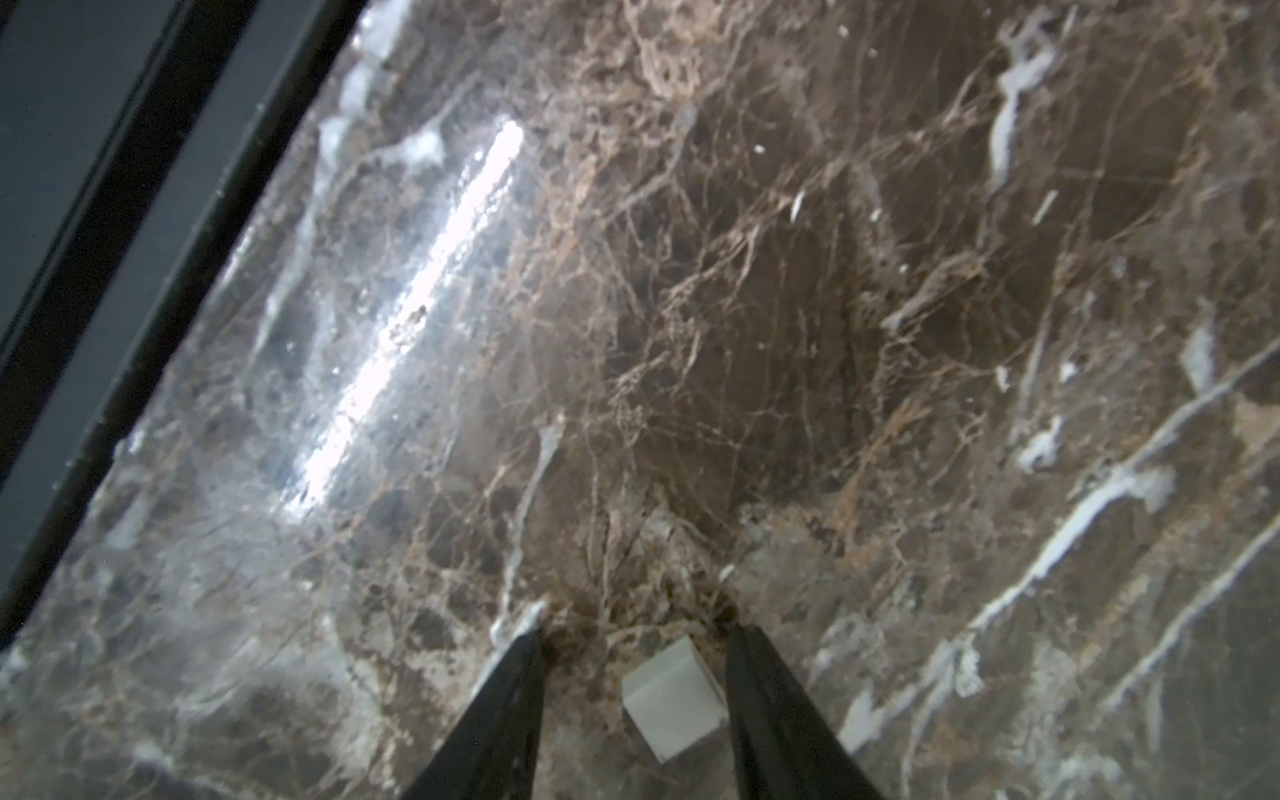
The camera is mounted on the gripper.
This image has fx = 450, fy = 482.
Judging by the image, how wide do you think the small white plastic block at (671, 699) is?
About 2.0 cm across.

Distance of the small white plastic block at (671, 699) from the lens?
The small white plastic block at (671, 699) sits about 9.7 cm away.

